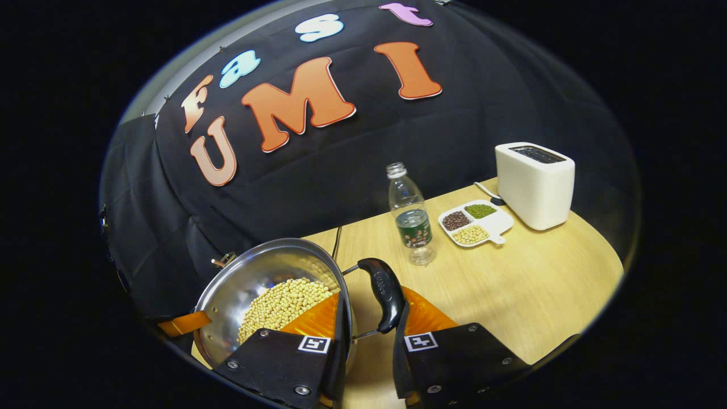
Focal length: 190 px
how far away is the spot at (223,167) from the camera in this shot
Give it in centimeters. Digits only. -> 53.7
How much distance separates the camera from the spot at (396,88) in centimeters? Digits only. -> 45.0
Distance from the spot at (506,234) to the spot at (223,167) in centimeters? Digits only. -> 92.4
